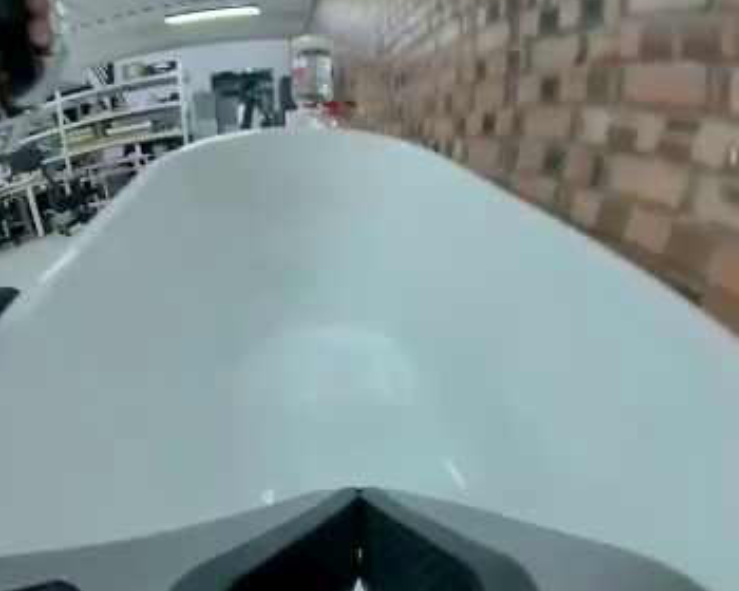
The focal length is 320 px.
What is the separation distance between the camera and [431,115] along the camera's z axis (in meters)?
0.854

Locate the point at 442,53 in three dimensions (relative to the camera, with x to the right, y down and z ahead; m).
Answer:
(0.191, -0.629, 0.736)

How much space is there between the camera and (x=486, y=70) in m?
0.586

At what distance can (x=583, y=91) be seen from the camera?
38.2 centimetres

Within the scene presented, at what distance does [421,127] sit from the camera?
36.72 inches

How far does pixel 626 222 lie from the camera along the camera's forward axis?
0.355 meters

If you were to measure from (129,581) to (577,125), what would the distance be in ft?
1.960

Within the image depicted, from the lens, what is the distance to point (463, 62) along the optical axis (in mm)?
659

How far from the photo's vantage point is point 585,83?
374 millimetres

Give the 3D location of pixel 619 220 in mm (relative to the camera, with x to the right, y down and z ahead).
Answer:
(328, -106, 365)

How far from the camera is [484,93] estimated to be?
0.608 m

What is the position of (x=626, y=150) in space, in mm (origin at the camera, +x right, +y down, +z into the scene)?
(325, -192, 338)

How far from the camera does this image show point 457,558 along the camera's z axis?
0.059 metres

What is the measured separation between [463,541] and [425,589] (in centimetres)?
1.8
